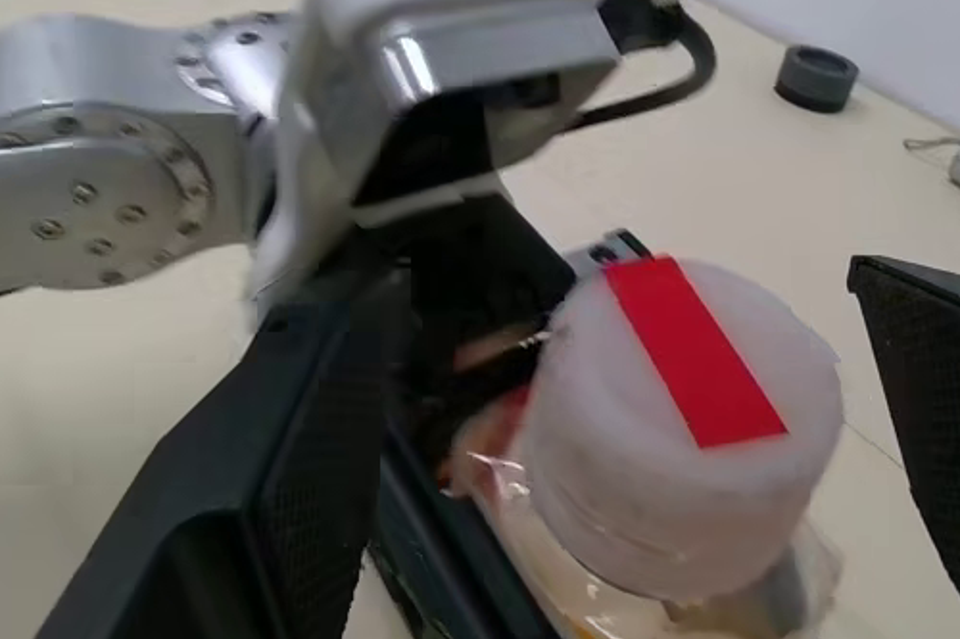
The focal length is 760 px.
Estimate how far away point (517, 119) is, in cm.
14.2
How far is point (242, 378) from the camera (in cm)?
7.1
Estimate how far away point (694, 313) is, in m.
0.109
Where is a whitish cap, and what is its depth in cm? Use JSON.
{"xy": [690, 411], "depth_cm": 9.9}
